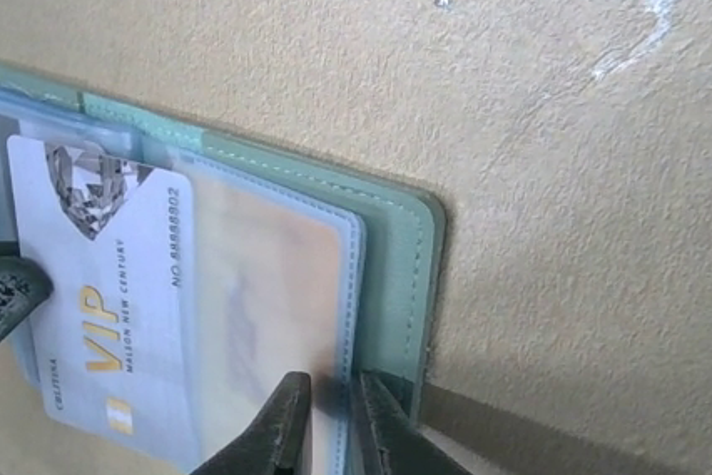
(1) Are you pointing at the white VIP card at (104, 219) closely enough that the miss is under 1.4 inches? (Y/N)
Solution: N
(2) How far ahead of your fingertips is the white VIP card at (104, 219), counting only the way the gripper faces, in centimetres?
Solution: 4.5 centimetres
